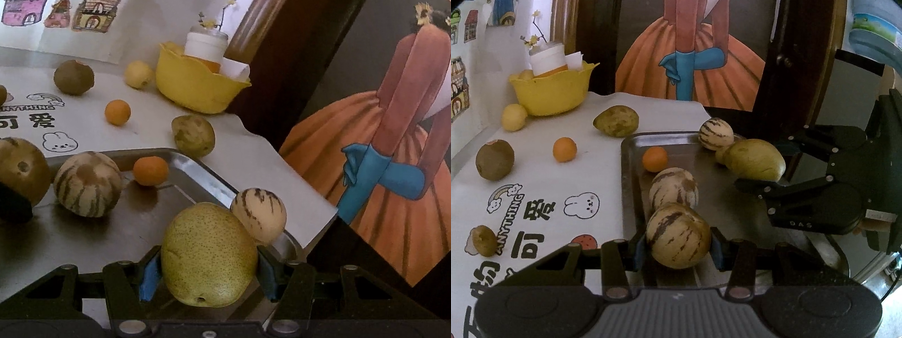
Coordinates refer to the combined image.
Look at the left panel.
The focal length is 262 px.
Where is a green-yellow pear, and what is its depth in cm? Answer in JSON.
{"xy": [208, 256], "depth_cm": 11.7}
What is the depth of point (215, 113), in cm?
55.5
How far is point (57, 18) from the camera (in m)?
0.315
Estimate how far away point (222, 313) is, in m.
0.164
